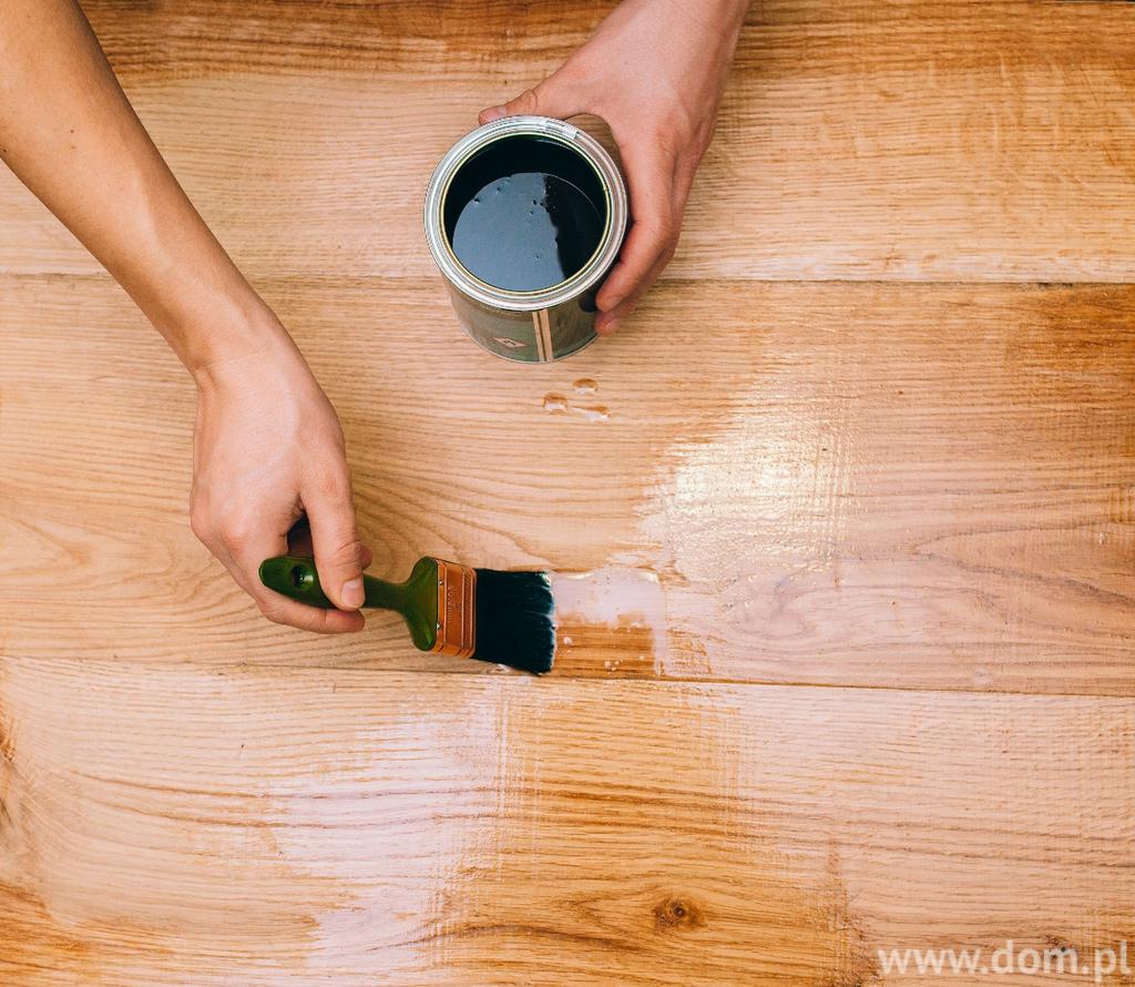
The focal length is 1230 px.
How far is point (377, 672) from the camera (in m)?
0.699
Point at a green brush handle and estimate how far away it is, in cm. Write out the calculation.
Location: (374, 590)
Endpoints: (261, 571), (435, 608)
Apparent size = √((435 − 261)² + (608 − 571)²) = 178 px
Actual size ≈ 9.1 cm
Depth = focal length × actual size ÷ apparent size = 1230 × 9.1 ÷ 178 = 62.9 cm
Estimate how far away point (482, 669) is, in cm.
69.2
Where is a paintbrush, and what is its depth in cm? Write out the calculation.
Location: (448, 608)
Endpoints: (261, 569), (553, 630)
Apparent size = √((553 − 261)² + (630 − 569)²) = 298 px
Actual size ≈ 16.0 cm
Depth = focal length × actual size ÷ apparent size = 1230 × 16.0 ÷ 298 = 66.0 cm
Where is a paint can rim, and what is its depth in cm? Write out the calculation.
Location: (563, 286)
Endpoints: (427, 241), (624, 184)
Apparent size = √((624 − 427)² + (241 − 184)²) = 205 px
Actual size ≈ 10.2 cm
Depth = focal length × actual size ÷ apparent size = 1230 × 10.2 ÷ 205 = 61.2 cm
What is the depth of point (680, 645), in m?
0.691
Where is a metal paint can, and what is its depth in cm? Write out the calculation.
Location: (544, 304)
Endpoints: (525, 115), (528, 362)
Apparent size = √((528 − 525)² + (362 − 115)²) = 247 px
Actual size ≈ 12.3 cm
Depth = focal length × actual size ÷ apparent size = 1230 × 12.3 ÷ 247 = 61.3 cm
